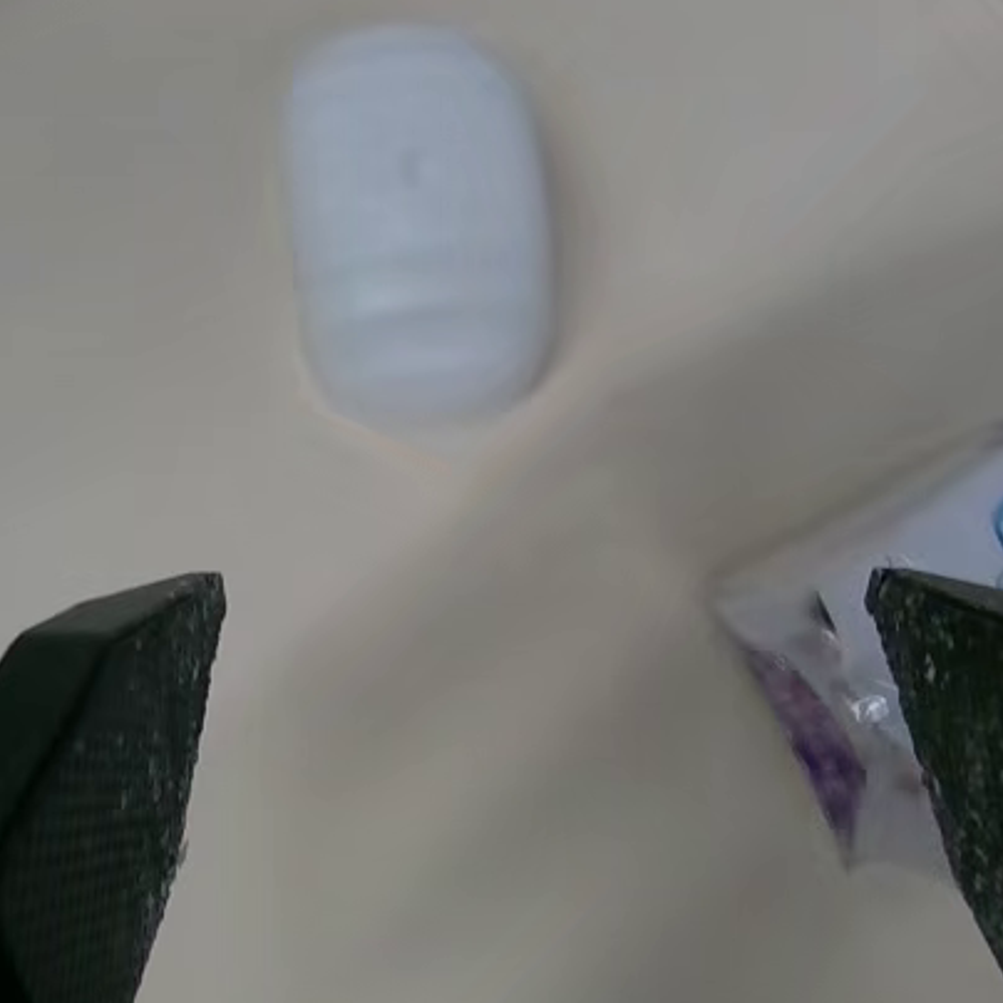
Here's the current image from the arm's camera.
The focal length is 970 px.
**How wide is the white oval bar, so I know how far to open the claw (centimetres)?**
5.0 cm

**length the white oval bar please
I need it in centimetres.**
7.3 cm

